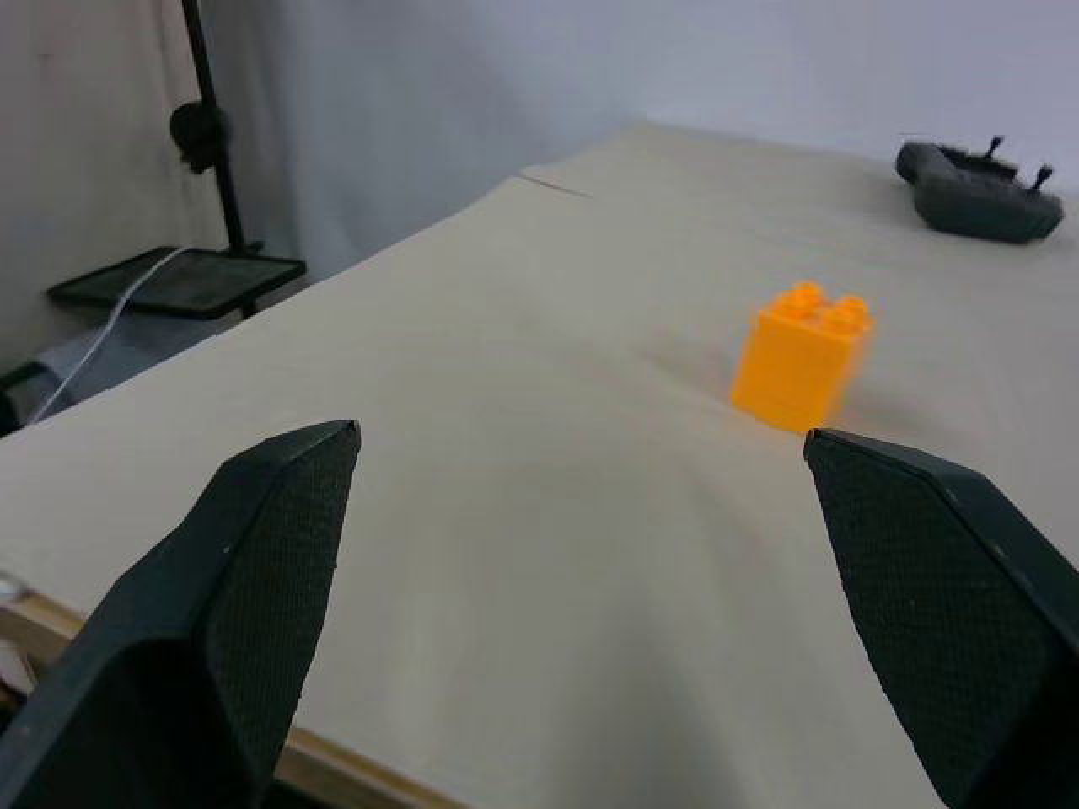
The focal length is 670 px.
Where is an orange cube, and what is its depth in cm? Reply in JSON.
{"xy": [806, 341], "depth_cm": 20.5}
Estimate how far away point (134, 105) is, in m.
0.85
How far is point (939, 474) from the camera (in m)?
0.07
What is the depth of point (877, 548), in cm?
8.2
